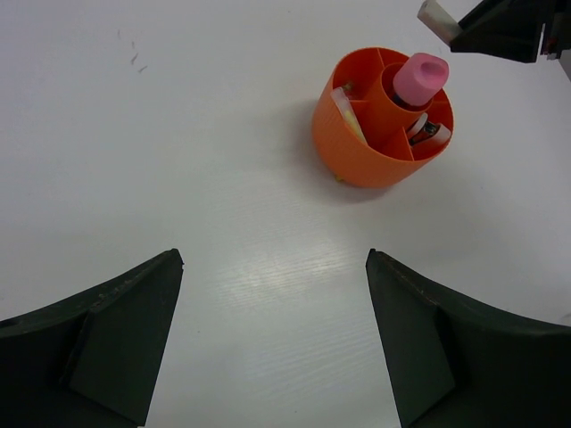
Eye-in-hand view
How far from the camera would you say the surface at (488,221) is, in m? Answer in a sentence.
Along the camera's viewing axis, the surface at (488,221) is 0.471 m out.

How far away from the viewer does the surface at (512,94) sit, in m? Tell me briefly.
The scene depth at the surface at (512,94) is 0.569 m.

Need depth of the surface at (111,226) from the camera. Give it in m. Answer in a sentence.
The camera's distance to the surface at (111,226) comes out to 0.346 m.

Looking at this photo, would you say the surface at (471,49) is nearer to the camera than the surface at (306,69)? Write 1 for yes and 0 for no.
1

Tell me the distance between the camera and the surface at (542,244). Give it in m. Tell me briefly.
The depth of the surface at (542,244) is 0.482 m.

